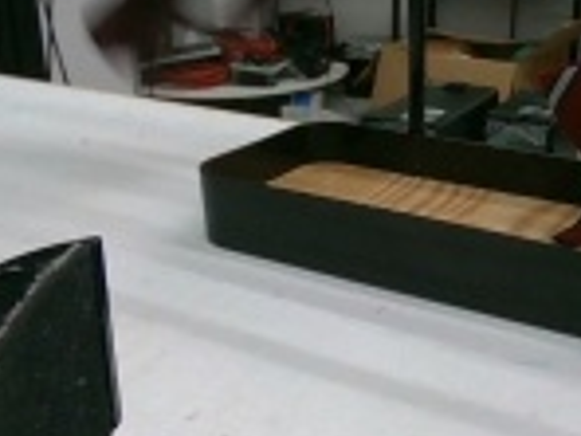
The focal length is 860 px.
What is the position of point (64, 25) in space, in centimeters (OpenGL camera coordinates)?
(-62.1, 53.3, -245.6)

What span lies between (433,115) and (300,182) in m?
1.347

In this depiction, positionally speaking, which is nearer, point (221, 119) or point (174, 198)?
point (174, 198)

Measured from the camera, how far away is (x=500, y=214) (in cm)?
34.8

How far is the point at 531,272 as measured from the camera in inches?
10.68

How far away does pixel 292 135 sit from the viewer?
40.4 centimetres

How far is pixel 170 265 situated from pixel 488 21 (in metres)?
3.028

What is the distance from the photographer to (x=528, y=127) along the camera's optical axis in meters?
1.700

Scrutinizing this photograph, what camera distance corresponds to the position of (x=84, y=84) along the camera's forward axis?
2564mm

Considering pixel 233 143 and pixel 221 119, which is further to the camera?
pixel 221 119

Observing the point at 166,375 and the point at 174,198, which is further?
the point at 174,198

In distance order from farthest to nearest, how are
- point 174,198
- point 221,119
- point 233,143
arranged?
1. point 221,119
2. point 233,143
3. point 174,198

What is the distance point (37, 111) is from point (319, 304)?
0.339m

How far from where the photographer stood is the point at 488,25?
316.0 centimetres

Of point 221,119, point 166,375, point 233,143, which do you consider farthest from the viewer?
point 221,119

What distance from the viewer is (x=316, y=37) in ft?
10.772

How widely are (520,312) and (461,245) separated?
0.097ft

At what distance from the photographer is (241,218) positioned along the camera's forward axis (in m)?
0.334

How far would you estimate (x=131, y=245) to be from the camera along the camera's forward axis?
35.3 cm

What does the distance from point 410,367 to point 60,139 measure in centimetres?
31.1

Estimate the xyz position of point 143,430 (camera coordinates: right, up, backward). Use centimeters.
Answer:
(-3.9, -5.7, -23.1)

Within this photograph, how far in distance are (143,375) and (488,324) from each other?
113mm

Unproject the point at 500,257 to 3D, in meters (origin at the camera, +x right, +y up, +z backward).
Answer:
(0.069, -0.013, -0.276)
